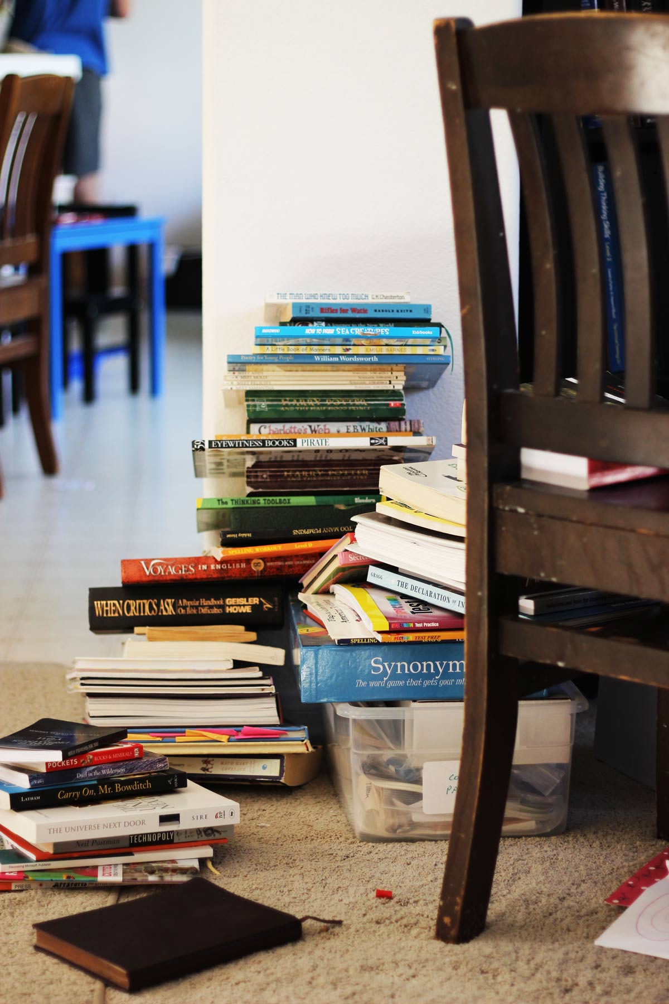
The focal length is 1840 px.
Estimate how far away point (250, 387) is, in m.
2.07
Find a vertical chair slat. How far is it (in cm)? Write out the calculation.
Pixel: (632, 261)
Opposite edges: (620, 116), (644, 408)
Apparent size = √((644 − 620)² + (408 − 116)²) = 293 px
True size ≈ 22.7 cm
Distance = focal length × true size ÷ apparent size = 1840 × 22.7 ÷ 293 = 142.6 cm
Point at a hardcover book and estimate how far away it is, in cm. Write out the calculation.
Pixel: (165, 935)
Opposite edges: (37, 947), (298, 921)
Apparent size = √((298 − 37)² + (947 − 921)²) = 262 px
True size ≈ 22.6 cm
Distance = focal length × true size ÷ apparent size = 1840 × 22.6 ÷ 262 = 158.7 cm
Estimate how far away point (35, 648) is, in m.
2.44
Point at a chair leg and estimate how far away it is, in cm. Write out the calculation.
Pixel: (479, 799)
Opposite edges: (459, 942), (500, 657)
Apparent size = √((500 − 459)² + (942 − 657)²) = 288 px
True size ≈ 24.6 cm
Distance = focal length × true size ÷ apparent size = 1840 × 24.6 ÷ 288 = 157.2 cm
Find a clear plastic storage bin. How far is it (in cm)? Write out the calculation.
Pixel: (426, 765)
Opposite edges: (332, 771), (571, 761)
Apparent size = √((571 − 332)² + (771 − 761)²) = 239 px
True size ≈ 23.8 cm
Distance = focal length × true size ÷ apparent size = 1840 × 23.8 ÷ 239 = 183.2 cm
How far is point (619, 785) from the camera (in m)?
1.99
